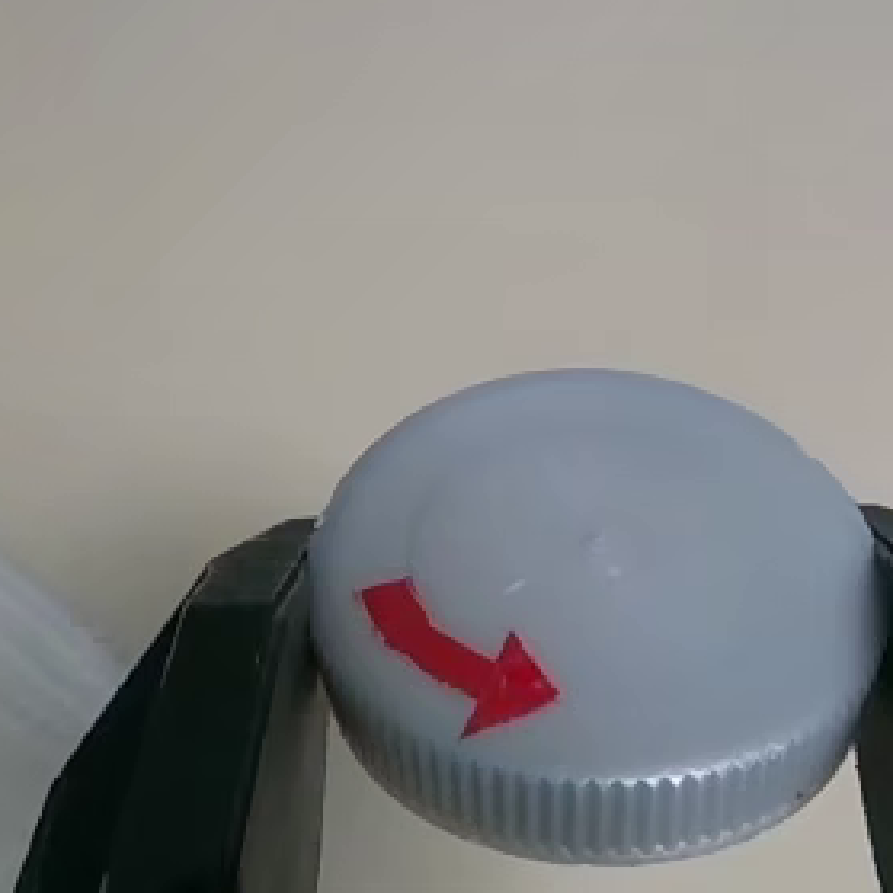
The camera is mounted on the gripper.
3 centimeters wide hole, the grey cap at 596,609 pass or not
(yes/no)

No

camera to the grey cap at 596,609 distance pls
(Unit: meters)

The camera is 0.11 meters from the grey cap at 596,609.

